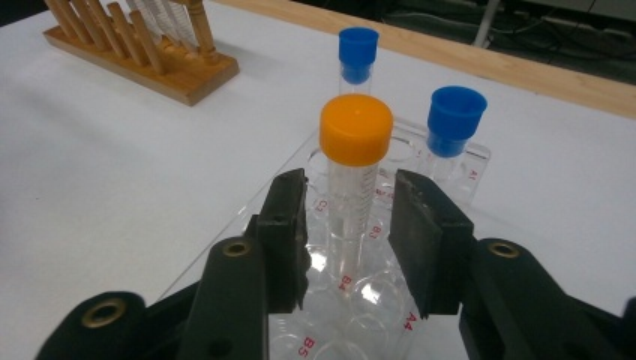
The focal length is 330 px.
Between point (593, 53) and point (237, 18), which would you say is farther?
point (593, 53)

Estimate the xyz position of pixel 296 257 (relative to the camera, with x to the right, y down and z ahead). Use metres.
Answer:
(-0.005, 0.018, 0.078)

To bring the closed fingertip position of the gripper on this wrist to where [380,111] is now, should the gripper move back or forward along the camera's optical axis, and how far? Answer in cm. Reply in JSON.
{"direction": "back", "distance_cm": 2.1}

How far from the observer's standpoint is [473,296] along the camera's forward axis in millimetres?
70

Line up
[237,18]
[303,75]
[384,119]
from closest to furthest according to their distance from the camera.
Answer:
1. [384,119]
2. [303,75]
3. [237,18]

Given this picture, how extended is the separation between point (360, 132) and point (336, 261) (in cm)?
5.4

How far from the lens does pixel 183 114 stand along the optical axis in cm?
28.8

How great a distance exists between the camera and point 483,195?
0.725 feet

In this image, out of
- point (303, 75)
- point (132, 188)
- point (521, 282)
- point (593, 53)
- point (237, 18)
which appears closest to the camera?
point (521, 282)

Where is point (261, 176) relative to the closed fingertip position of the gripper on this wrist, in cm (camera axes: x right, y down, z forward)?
(-4.9, -1.1, 12.6)

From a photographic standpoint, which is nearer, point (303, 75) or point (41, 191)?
point (41, 191)

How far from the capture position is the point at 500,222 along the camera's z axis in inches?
8.17

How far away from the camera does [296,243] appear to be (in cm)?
7.8

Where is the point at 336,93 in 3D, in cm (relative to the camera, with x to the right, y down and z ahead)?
(1.9, -8.0, 30.1)

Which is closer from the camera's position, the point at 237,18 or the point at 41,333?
the point at 41,333

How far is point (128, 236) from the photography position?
209mm

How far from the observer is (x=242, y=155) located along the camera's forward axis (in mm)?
254

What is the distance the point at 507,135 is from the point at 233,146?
0.220m

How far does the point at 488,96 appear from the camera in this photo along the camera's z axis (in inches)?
11.49

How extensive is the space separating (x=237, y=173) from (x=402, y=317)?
0.556ft

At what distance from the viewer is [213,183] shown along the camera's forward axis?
23.6 centimetres

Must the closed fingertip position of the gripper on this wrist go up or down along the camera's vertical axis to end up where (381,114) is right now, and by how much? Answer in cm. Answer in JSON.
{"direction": "up", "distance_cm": 2.6}

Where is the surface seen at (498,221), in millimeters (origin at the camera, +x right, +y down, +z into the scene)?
(117, 26, 208)

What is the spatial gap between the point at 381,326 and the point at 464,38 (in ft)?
5.934

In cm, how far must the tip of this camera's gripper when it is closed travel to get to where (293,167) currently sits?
13.4

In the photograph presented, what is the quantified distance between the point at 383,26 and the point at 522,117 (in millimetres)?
234

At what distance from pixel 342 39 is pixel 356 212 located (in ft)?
0.238
